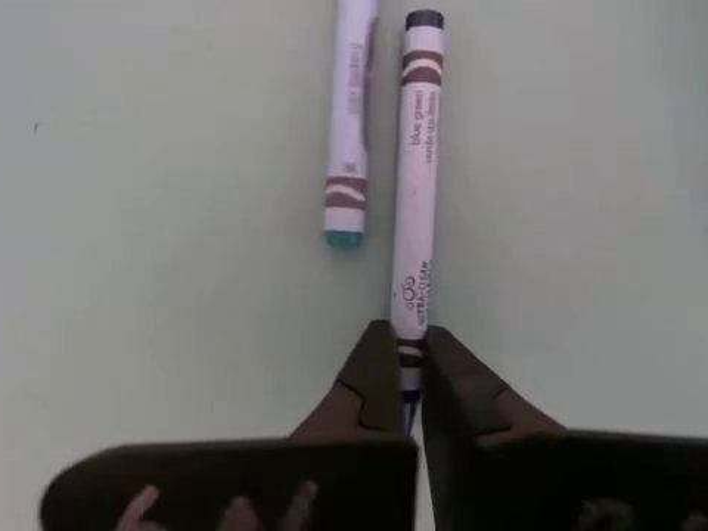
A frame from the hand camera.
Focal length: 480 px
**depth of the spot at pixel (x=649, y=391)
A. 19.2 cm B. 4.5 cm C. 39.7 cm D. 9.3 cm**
D. 9.3 cm

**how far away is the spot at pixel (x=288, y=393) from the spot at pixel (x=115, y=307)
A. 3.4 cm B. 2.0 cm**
A. 3.4 cm

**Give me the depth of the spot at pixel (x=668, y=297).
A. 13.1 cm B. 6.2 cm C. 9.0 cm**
C. 9.0 cm

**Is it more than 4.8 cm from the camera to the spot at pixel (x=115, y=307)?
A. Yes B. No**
A. Yes

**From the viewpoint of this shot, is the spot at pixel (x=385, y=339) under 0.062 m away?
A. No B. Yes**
A. No

